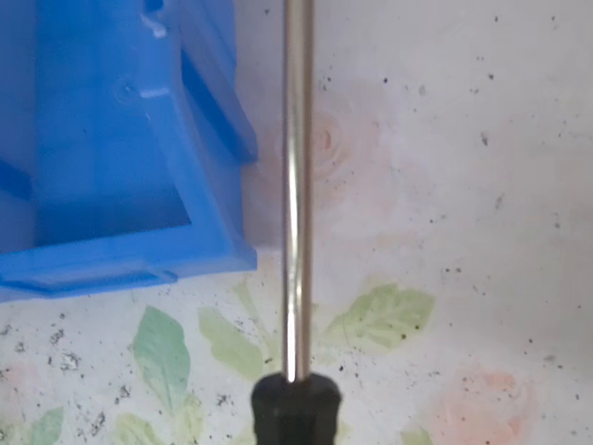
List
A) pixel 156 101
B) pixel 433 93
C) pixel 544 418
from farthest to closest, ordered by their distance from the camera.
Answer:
1. pixel 433 93
2. pixel 544 418
3. pixel 156 101

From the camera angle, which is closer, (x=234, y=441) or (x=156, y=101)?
(x=156, y=101)

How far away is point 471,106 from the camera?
0.245 meters

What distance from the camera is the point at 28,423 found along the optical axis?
0.254 m

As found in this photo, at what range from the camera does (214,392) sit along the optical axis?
9.31 inches

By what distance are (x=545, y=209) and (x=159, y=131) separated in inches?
6.87

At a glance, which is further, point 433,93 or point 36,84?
point 36,84

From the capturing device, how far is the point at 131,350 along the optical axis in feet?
0.825

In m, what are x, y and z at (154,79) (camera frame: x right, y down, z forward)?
(-0.043, -0.039, 0.151)

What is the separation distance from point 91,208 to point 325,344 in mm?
151

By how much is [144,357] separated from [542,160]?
0.718 ft

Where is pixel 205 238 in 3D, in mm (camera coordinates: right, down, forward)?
(-35, 7, 187)

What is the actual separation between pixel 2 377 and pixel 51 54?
181 mm

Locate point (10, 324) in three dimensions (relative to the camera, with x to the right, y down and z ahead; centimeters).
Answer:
(-16.5, 5.6, 27.1)

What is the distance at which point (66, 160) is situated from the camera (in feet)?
0.934

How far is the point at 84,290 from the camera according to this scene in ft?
0.773

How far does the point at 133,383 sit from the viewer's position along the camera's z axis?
24.7 centimetres

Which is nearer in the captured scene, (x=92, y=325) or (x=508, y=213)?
(x=508, y=213)

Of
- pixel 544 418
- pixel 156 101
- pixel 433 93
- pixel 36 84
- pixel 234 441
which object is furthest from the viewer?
pixel 36 84

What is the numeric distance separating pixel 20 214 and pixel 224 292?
0.410 ft

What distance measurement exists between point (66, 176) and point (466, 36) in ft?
0.748

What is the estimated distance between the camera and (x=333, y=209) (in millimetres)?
247

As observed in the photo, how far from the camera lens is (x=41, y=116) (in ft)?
0.968
